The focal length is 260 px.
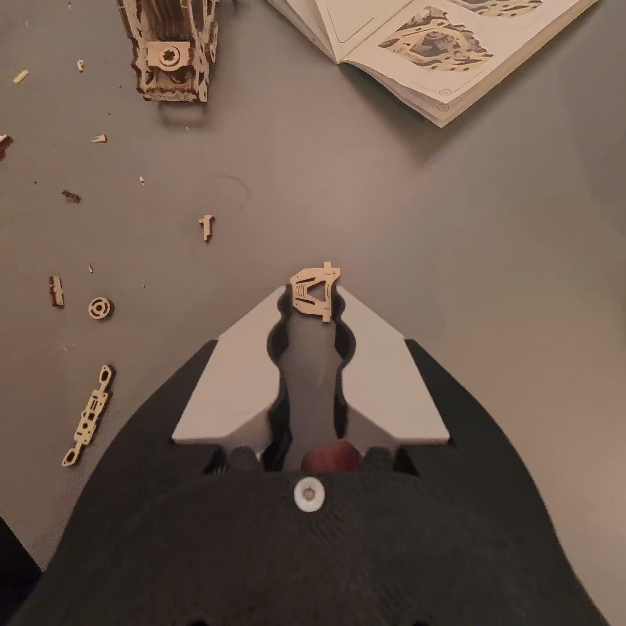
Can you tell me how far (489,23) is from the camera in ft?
0.51

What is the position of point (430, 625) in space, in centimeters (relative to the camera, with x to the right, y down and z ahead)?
(1.6, 4.3, 3.6)

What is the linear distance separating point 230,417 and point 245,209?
0.445 feet

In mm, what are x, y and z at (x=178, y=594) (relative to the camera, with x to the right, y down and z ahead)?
(-20, 41, 38)

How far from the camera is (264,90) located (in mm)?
176

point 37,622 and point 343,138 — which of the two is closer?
point 37,622

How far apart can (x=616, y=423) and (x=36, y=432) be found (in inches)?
12.63

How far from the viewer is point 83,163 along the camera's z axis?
0.566ft

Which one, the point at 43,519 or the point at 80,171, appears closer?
the point at 43,519

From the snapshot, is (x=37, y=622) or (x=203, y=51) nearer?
(x=37, y=622)

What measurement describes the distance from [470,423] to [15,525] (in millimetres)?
234

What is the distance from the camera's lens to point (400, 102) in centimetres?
17.1

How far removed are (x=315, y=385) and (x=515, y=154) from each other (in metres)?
0.19

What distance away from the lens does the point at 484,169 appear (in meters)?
0.16

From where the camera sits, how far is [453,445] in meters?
0.06

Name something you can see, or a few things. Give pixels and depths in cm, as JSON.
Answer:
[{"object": "long slotted strip", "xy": [88, 415], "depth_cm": 14.7}, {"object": "grey table", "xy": [474, 271], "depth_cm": 15.5}]

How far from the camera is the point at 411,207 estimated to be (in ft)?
0.53

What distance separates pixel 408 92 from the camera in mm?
150
